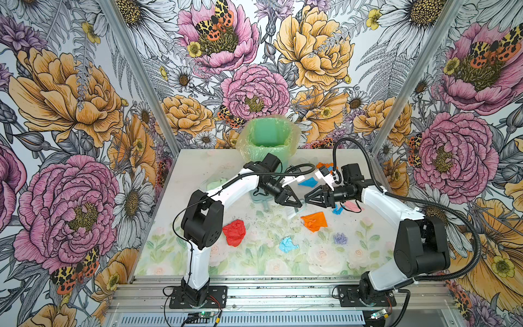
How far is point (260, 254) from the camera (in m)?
0.852
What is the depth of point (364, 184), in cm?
65.4
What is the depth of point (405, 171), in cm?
101.5
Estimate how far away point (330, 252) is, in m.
0.869
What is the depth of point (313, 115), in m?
1.091
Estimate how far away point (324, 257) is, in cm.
85.3
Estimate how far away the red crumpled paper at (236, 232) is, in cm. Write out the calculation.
Edge pixels: (231, 222), (240, 242)
Physical size: about 9.5 cm
Apparent size = sqrt((240 - 231)^2 + (242 - 222)^2) = 22 px
Focal length: about 210 px
Distance = focal length * physical size / apparent size = 210 * 9.5 / 22 = 90.7 cm
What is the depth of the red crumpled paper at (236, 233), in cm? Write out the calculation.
Edge pixels: (226, 237), (245, 229)
Physical size: about 8.7 cm
Apparent size = sqrt((245 - 226)^2 + (237 - 229)^2) = 21 px
Distance = focal length * physical size / apparent size = 210 * 8.7 / 21 = 87.0 cm
